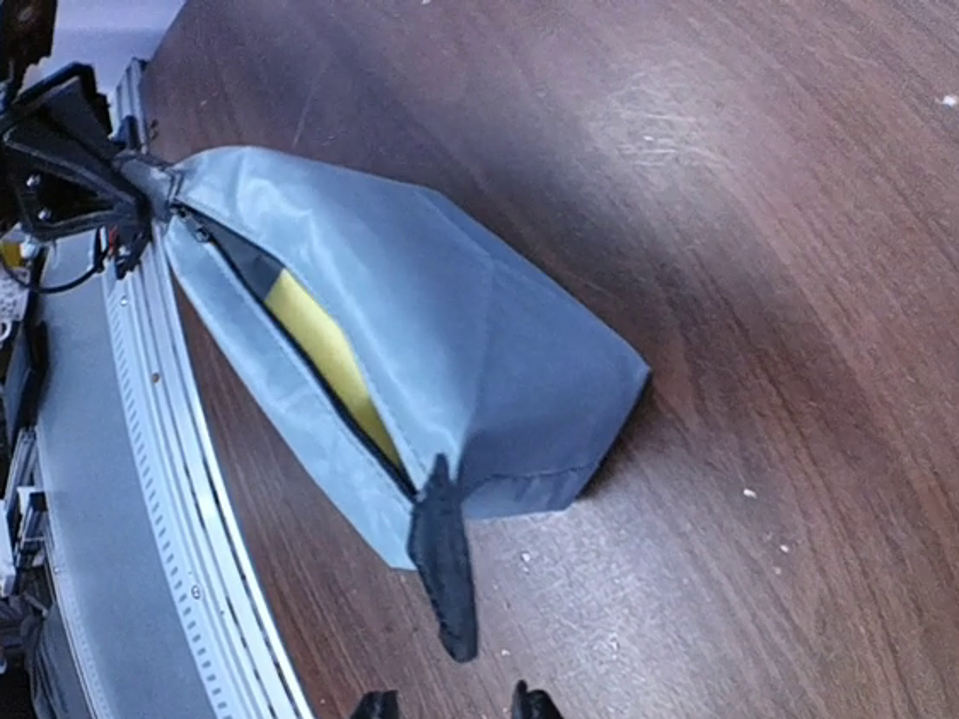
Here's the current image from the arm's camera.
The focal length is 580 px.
Prompt: Answer true or false: the grey pouch at pixel (502, 388) is to the left of the yellow foam block at pixel (294, 306).
Response: False

Prompt: Would a small move of the gripper to the camera's right take it farther from the yellow foam block at pixel (294, 306)?
Response: Yes

